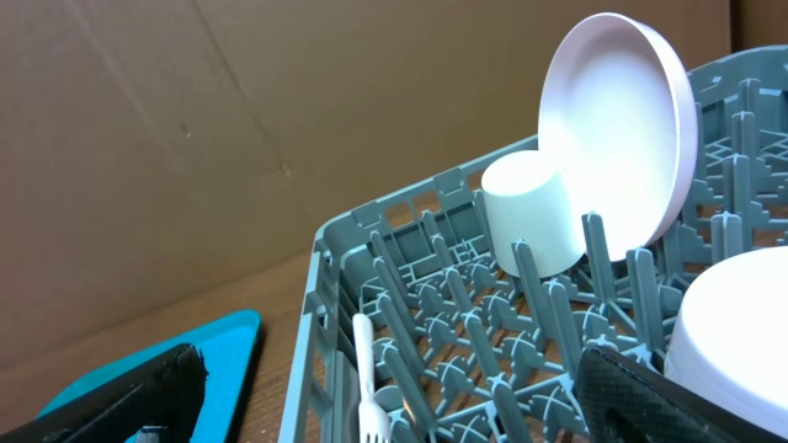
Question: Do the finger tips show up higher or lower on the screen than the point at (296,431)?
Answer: Higher

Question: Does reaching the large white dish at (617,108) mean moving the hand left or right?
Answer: Right

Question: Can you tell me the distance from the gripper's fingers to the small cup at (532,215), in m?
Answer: 0.229 metres

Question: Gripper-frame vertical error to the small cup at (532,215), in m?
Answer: Down: 0.049 metres

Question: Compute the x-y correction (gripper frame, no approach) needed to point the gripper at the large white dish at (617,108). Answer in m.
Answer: Right: 0.171 metres; up: 0.022 metres

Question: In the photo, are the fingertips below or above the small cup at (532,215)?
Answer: Below

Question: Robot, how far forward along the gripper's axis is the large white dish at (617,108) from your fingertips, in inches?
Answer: 9.4 inches

